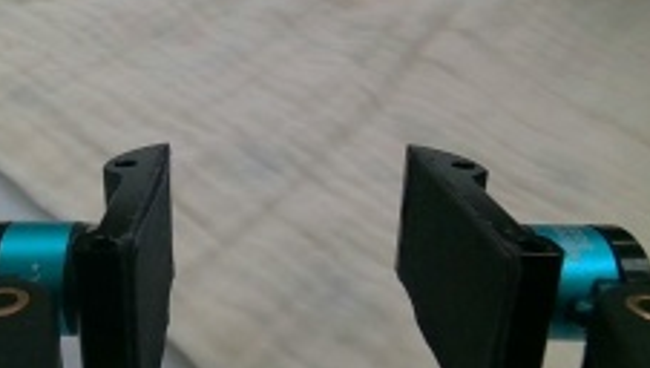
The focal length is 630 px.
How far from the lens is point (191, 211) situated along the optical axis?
6.85 inches

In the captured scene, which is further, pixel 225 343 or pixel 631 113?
pixel 631 113

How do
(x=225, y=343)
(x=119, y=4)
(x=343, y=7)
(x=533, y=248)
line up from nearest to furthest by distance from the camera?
(x=533, y=248), (x=225, y=343), (x=119, y=4), (x=343, y=7)

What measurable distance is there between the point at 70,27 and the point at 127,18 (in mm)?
21

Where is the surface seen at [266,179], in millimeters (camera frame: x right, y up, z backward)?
(-18, 1, -187)

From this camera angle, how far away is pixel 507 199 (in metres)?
0.200

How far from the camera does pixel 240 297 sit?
162 millimetres

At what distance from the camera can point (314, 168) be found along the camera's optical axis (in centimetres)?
19.3

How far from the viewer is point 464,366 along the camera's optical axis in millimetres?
87

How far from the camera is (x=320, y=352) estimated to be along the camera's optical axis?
6.21 inches

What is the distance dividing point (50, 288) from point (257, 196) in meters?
0.115

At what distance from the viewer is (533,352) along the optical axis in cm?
8.0

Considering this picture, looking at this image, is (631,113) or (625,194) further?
(631,113)

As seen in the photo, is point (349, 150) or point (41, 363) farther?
point (349, 150)

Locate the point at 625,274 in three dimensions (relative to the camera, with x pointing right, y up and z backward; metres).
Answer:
(0.037, -0.011, -0.084)

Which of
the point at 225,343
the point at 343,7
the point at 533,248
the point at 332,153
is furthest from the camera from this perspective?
the point at 343,7

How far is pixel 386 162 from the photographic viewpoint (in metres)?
0.201

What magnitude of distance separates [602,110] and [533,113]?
2.6 cm

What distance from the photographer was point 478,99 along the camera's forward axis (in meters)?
0.227

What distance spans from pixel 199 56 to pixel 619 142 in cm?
14.5

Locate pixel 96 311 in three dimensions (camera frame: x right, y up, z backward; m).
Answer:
(-0.028, -0.016, -0.073)

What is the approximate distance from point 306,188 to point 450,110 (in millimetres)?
63

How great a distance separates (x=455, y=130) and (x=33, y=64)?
14.3 centimetres
